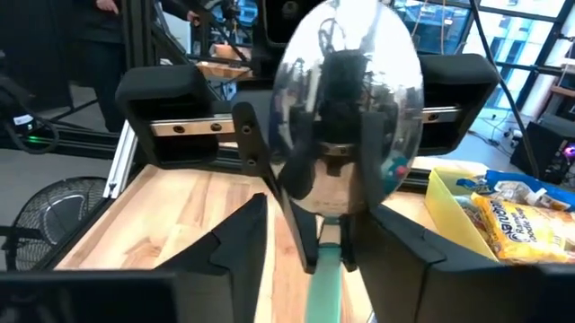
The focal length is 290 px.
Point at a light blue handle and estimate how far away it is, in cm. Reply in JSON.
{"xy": [324, 292], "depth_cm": 10.7}
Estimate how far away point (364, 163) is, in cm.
7.7
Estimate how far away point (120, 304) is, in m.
0.036
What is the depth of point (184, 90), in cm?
13.5
